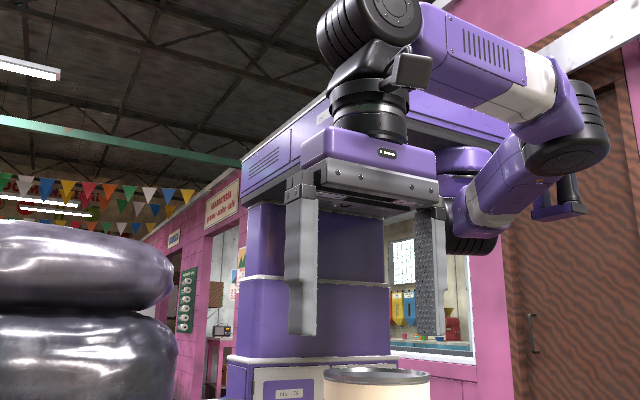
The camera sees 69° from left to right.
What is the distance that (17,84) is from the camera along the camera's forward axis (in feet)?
22.001

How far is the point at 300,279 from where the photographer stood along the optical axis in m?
0.327

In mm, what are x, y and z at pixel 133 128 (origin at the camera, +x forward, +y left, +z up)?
(8203, 3260, 1250)

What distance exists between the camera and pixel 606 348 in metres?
1.718

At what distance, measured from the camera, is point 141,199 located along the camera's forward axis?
11.317 m

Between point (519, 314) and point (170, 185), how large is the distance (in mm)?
10560

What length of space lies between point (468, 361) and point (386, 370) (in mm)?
2026

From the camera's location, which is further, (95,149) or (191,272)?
(95,149)

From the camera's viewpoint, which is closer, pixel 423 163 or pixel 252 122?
pixel 423 163

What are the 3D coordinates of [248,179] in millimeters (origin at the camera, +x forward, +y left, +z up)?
(1403, 214, 61)

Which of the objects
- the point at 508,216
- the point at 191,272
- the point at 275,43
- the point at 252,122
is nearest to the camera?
the point at 508,216

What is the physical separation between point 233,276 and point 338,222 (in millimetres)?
6052

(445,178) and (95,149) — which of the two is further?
(95,149)

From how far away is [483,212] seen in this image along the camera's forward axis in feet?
2.630

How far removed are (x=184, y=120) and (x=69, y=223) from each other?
15.142ft

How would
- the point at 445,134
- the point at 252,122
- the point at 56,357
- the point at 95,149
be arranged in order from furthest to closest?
the point at 95,149 > the point at 252,122 > the point at 445,134 > the point at 56,357

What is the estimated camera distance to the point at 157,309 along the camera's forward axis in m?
8.415

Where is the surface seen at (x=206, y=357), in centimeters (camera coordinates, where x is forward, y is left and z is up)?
(678.8, 164.2, -227.8)

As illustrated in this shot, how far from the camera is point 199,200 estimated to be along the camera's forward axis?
694.4 centimetres

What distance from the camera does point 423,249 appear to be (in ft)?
1.331

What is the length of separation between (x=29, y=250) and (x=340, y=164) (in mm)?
627

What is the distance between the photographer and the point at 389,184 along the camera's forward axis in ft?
1.222

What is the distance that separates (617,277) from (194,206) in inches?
244.31
